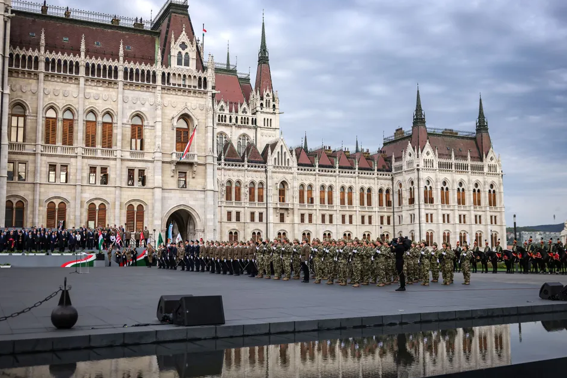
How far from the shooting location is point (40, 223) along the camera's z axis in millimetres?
41676

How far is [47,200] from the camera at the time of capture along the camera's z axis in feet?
138

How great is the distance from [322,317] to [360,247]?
9.80 m

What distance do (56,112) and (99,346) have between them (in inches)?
1486

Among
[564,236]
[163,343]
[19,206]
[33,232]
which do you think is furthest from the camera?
[564,236]

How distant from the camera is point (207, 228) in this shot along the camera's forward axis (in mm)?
46297

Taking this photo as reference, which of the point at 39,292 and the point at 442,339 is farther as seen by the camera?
the point at 39,292

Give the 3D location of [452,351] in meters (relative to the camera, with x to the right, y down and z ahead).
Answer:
(2.66, 2.56, 9.13)

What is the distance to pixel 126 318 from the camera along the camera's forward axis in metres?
11.2

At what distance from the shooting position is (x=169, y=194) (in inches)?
1796

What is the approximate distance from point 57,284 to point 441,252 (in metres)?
14.3

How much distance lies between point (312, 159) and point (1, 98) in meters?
45.8

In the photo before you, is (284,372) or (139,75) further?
(139,75)

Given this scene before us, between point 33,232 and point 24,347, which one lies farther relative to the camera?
point 33,232

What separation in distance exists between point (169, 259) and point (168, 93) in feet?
54.4

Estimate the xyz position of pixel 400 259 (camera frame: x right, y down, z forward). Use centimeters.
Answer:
(382, 232, 1899)

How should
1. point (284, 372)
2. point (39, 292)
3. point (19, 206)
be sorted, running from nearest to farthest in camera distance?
point (284, 372), point (39, 292), point (19, 206)

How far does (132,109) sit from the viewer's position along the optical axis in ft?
149

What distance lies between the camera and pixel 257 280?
82.0ft

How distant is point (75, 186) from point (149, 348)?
3645 cm

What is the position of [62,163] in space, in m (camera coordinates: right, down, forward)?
(-16.52, -1.93, 43.05)

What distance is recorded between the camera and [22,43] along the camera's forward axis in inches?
1738

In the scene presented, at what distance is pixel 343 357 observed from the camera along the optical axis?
868cm
